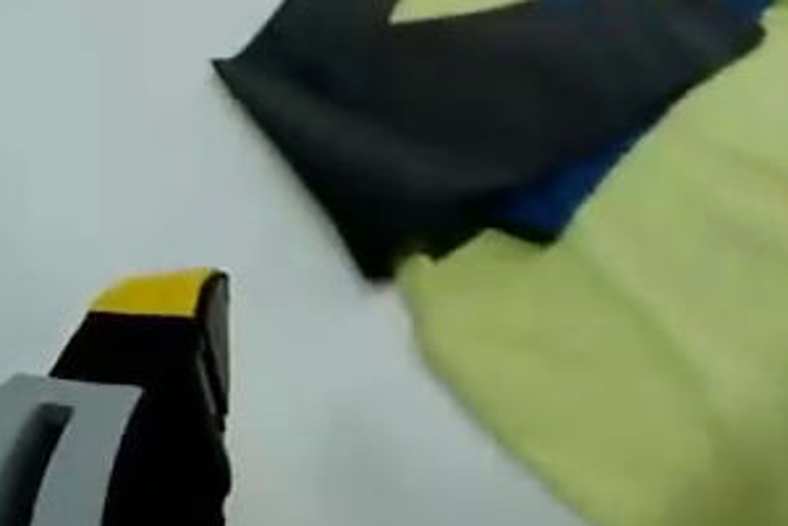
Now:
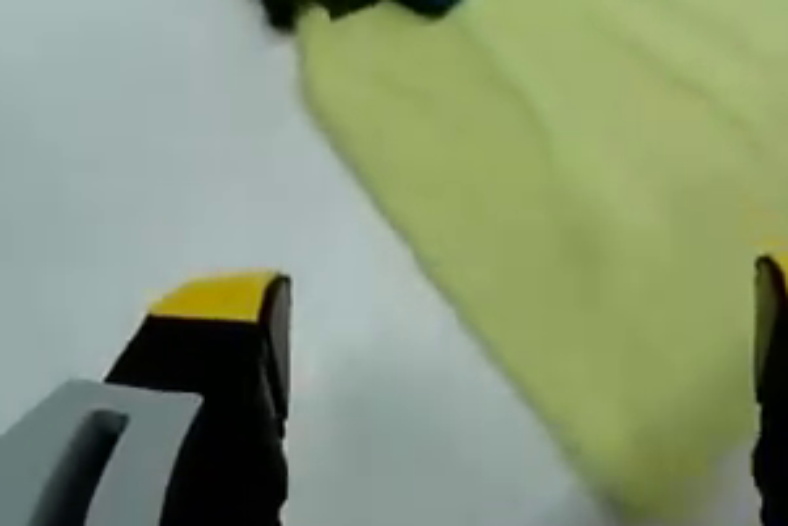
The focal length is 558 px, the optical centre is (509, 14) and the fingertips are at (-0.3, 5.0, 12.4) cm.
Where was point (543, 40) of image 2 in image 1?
[663, 254]
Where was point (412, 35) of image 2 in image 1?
[527, 273]
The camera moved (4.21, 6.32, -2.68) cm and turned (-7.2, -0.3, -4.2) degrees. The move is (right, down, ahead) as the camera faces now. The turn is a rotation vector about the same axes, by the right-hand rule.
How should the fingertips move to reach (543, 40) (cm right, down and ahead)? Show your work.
In image 1: (663, 254)
Lens distortion: too large to triangulate
Estimated depth ≈ 24.2 cm
Right of the camera = (x - centre x) · depth / focal length = (543 - 509) · 24.2 / 558 = 1.5 cm
Down from the camera = (y - centre y) · depth / focal length = (40 - 14) · 24.2 / 558 = 1.1 cm
From the fingertips = (right, down, depth) - fingertips = (1.5, 1.1, 24.2) - (-0.3, 5.0, 12.4) = (1.8, -3.9, 11.8) cm
If I closed now, would that point be between the fingertips? no
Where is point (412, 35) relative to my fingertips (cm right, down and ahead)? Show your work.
In image 1: (527, 273)
Lens distortion: too large to triangulate
Estimated depth ≈ 23.3 cm
Right of the camera = (x - centre x) · depth / focal length = (412 - 509) · 23.3 / 558 = -4.1 cm
Down from the camera = (y - centre y) · depth / focal length = (35 - 14) · 23.3 / 558 = 0.9 cm
From the fingertips = (right, down, depth) - fingertips = (-4.1, 0.9, 23.3) - (-0.3, 5.0, 12.4) = (-3.8, -4.1, 10.9) cm
If I closed now, would that point be between the fingertips? no
